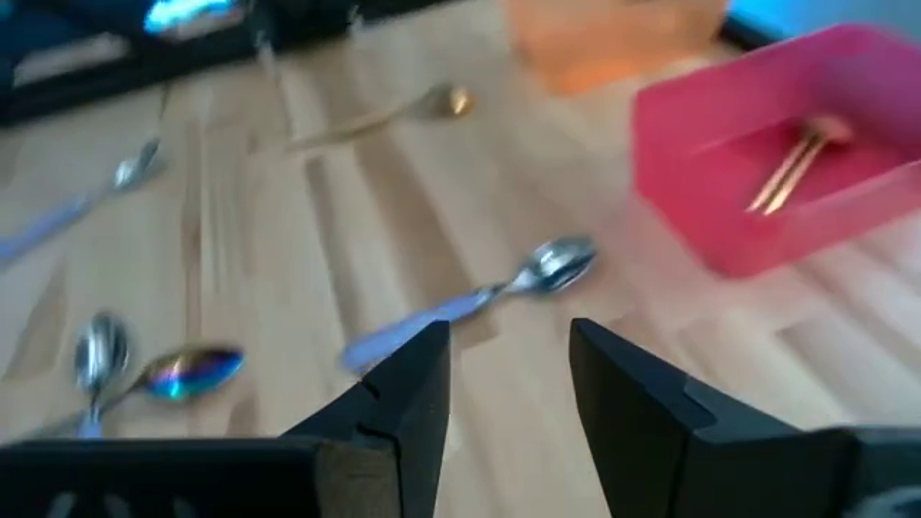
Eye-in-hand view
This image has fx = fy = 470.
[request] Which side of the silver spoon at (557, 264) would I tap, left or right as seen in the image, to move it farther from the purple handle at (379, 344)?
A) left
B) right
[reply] A
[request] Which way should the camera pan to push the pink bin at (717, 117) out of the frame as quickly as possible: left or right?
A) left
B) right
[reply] A
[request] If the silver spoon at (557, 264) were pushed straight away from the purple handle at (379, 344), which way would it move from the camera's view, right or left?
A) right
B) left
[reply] A
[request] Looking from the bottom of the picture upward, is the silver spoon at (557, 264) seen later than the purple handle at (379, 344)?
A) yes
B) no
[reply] A
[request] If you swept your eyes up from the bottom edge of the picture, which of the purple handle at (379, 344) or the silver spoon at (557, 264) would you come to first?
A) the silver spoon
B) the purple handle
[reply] B
